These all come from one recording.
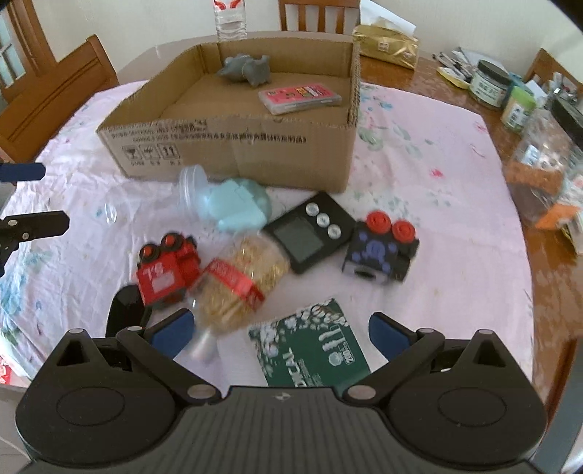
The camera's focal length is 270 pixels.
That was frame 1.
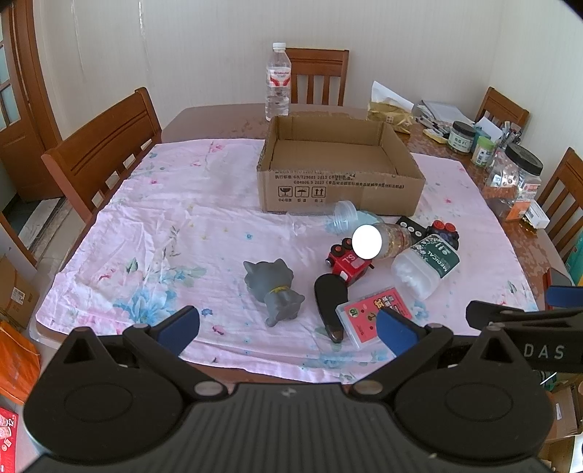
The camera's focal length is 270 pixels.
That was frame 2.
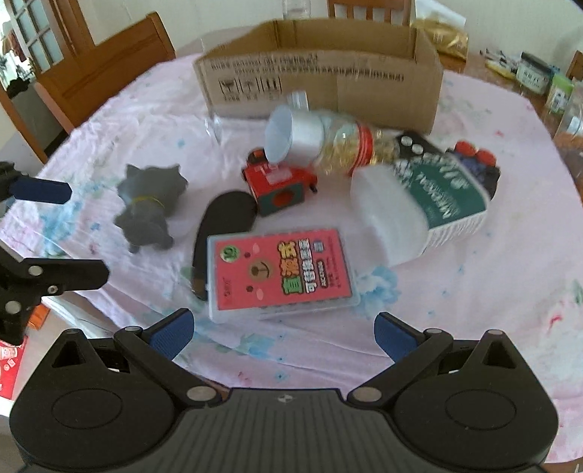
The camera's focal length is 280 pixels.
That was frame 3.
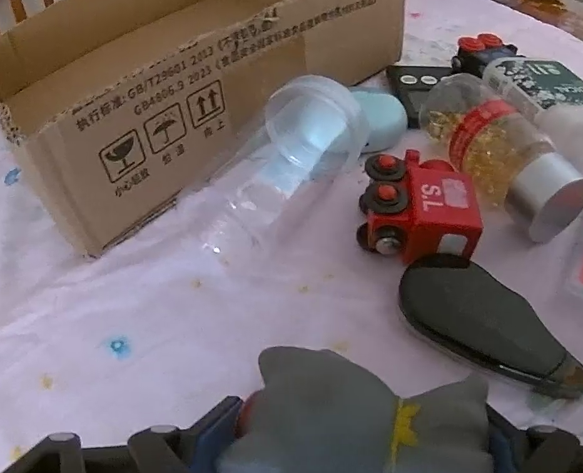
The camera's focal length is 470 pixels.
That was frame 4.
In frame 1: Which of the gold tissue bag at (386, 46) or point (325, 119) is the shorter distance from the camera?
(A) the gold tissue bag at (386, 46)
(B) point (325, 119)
(B)
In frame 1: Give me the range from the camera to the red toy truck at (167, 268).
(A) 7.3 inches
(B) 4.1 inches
(A)
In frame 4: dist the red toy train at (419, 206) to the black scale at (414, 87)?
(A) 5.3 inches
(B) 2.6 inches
(A)
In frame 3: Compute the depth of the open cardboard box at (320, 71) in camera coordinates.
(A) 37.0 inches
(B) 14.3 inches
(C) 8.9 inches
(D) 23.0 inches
(C)
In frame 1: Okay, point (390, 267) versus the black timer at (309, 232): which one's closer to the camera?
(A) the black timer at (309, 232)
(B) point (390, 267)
(B)
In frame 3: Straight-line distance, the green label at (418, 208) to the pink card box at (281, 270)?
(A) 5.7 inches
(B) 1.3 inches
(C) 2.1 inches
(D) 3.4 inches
(D)
